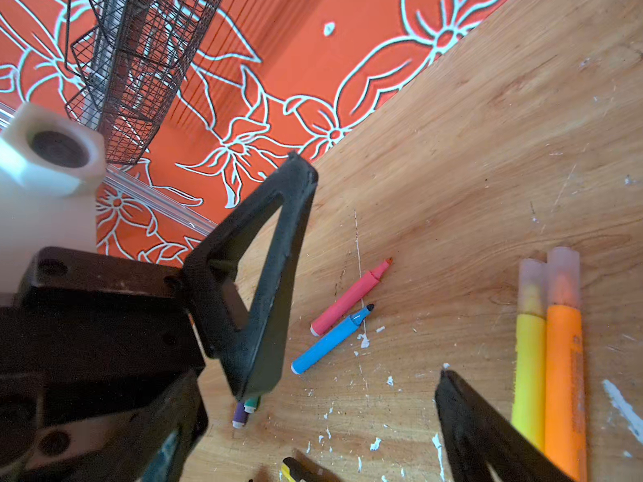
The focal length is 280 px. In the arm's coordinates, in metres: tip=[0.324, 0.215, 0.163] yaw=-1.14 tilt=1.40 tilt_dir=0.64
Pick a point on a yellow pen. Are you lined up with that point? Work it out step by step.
Yellow pen: pixel (528, 419)
Going straight down, the gripper lands at: (509, 450)
Gap right in the image ≈ 0.019 m
Gap up in the image ≈ 0.009 m
Image right, in the arm's axes = (cos(yaw), sin(yaw)) = (cos(-1.14), sin(-1.14)) = (0.418, -0.909)
Image up, in the arm's axes = (-sin(yaw), cos(yaw)) = (0.909, 0.418)
Move = gap right × image right + gap up × image up = 0.019 × (0.418, -0.909) + 0.009 × (0.909, 0.418) = (0.016, -0.014) m
New position = tip + move = (0.324, 0.215) + (0.016, -0.014) = (0.340, 0.201) m
Length of the move = √(0.016² + (-0.014)²) = 0.021 m
Lined up (within 0.02 m)? 0.021 ≥ 0.02, so no
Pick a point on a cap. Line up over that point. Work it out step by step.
Cap: pixel (563, 258)
Going straight down, the gripper lands at: (509, 450)
Gap right in the image ≈ 0.078 m
Gap up in the image ≈ 0.076 m
Image right, in the arm's axes = (cos(yaw), sin(yaw)) = (cos(-1.14), sin(-1.14)) = (0.418, -0.909)
Image up, in the arm's axes = (-sin(yaw), cos(yaw)) = (0.909, 0.418)
Move = gap right × image right + gap up × image up = 0.078 × (0.418, -0.909) + 0.076 × (0.909, 0.418) = (0.102, -0.039) m
New position = tip + move = (0.324, 0.215) + (0.102, -0.039) = (0.426, 0.176) m
Length of the move = √(0.102² + (-0.039)²) = 0.109 m
Already lined up (within 0.02 m)? 0.109 ≥ 0.02, so no
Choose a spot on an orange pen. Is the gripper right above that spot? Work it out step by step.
Orange pen: pixel (566, 419)
Going straight down, the gripper lands at: (509, 450)
Gap right in the image ≈ 0.037 m
Gap up in the image ≈ 0.005 m
Image right, in the arm's axes = (cos(yaw), sin(yaw)) = (cos(-1.14), sin(-1.14)) = (0.418, -0.909)
Image up, in the arm's axes = (-sin(yaw), cos(yaw)) = (0.909, 0.418)
Move = gap right × image right + gap up × image up = 0.037 × (0.418, -0.909) + 0.005 × (0.909, 0.418) = (0.020, -0.032) m
New position = tip + move = (0.324, 0.215) + (0.020, -0.032) = (0.344, 0.183) m
Length of the move = √(0.020² + (-0.032)²) = 0.038 m
Lined up (within 0.02 m)? 0.038 ≥ 0.02, so no
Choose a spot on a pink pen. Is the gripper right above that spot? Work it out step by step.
Pink pen: pixel (320, 327)
Going straight down, the gripper lands at: (509, 450)
Gap right in the image ≈ -0.141 m
Gap up in the image ≈ 0.125 m
Image right, in the arm's axes = (cos(yaw), sin(yaw)) = (cos(-1.14), sin(-1.14)) = (0.418, -0.909)
Image up, in the arm's axes = (-sin(yaw), cos(yaw)) = (0.909, 0.418)
Move = gap right × image right + gap up × image up = -0.141 × (0.418, -0.909) + 0.125 × (0.909, 0.418) = (0.055, 0.180) m
New position = tip + move = (0.324, 0.215) + (0.055, 0.180) = (0.379, 0.395) m
Length of the move = √(0.055² + 0.180²) = 0.188 m
Lined up (within 0.02 m)? 0.188 ≥ 0.02, so no
